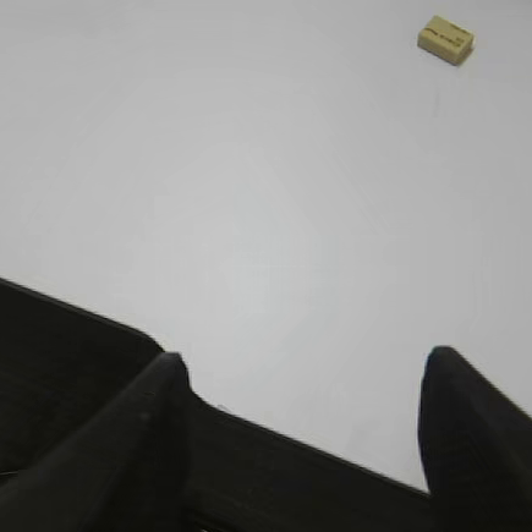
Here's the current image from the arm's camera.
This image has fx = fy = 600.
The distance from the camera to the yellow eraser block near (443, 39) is 39.6 centimeters.
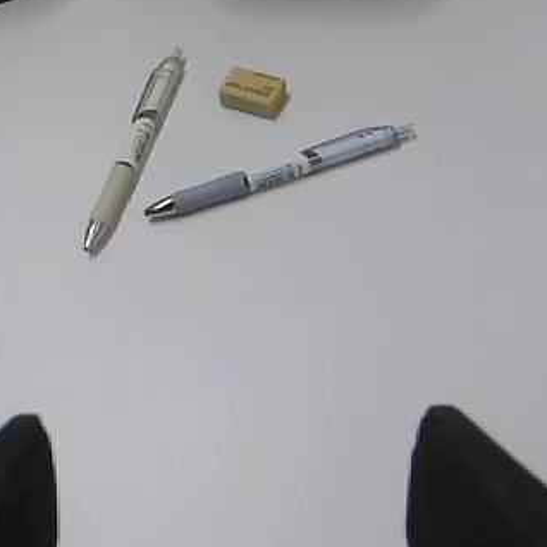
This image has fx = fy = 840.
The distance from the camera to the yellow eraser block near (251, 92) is 44.9 centimeters.
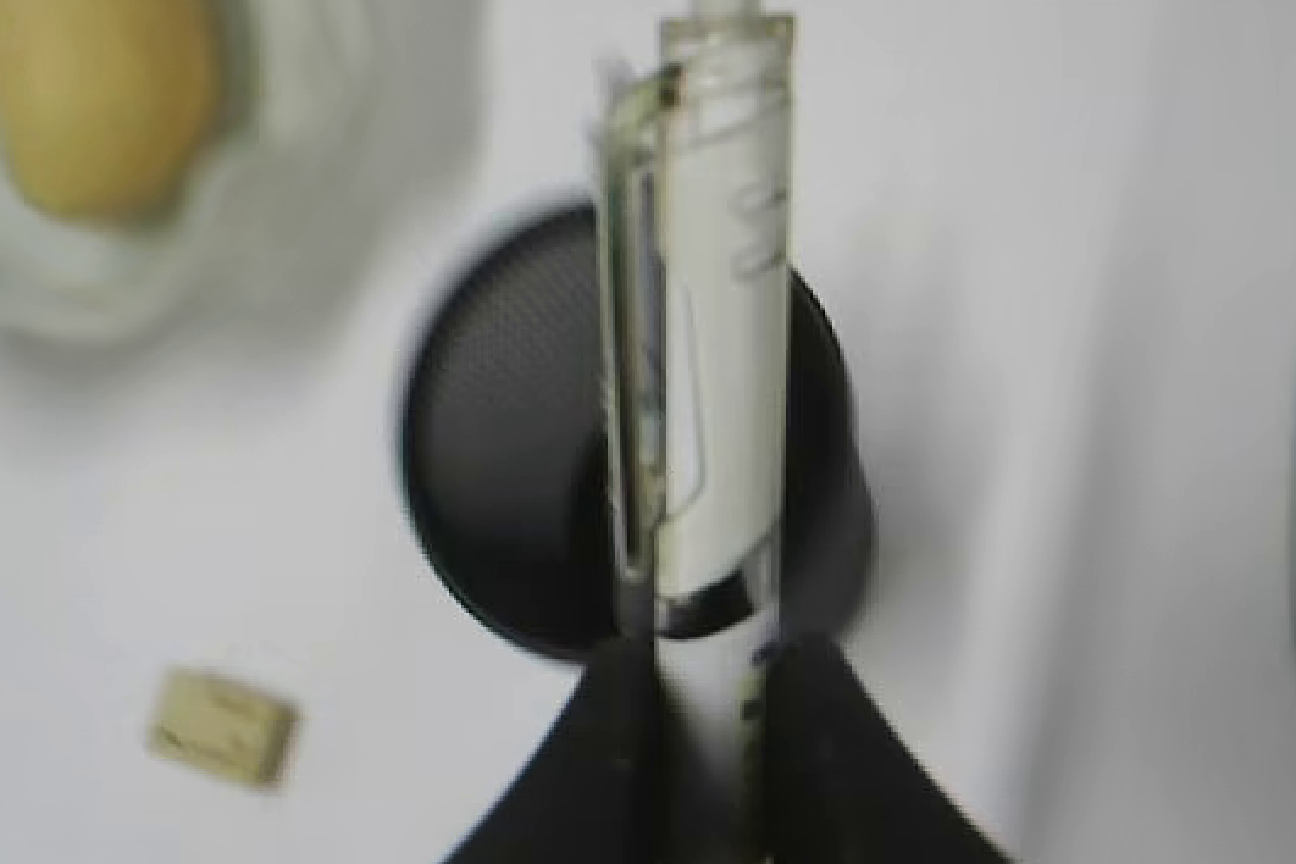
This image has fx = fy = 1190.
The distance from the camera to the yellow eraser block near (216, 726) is 30.5 centimeters.
